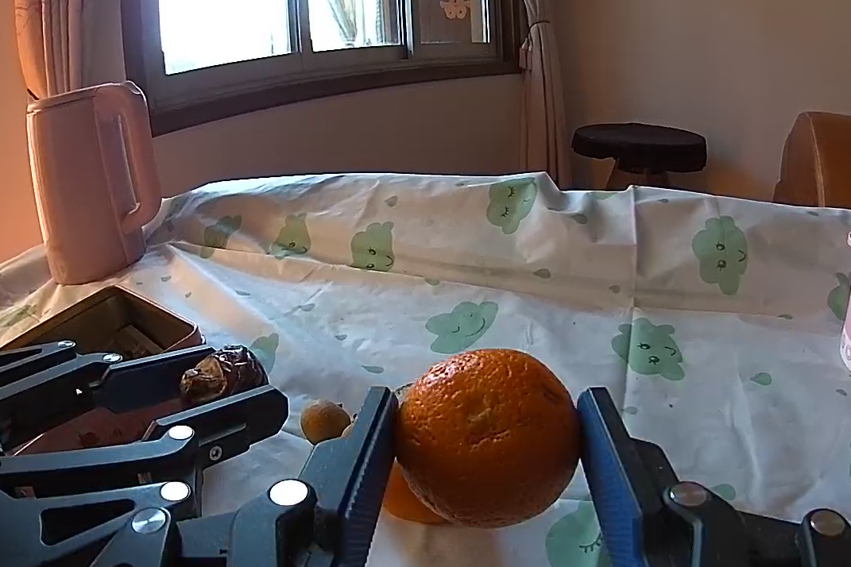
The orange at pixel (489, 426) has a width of 42 mm.
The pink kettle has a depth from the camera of 389 mm.
